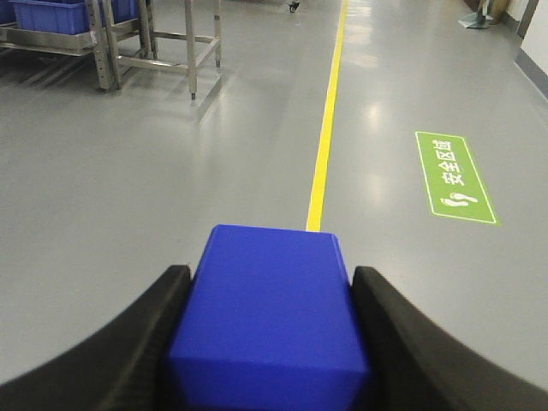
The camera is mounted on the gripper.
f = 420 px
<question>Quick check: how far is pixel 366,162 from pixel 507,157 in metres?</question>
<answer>0.78 m.</answer>
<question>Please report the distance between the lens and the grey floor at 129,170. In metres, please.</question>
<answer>1.92 m.</answer>
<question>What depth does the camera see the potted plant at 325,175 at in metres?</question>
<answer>Potted plant not visible.</answer>
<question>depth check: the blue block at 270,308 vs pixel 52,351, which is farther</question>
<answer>Pixel 52,351.</answer>
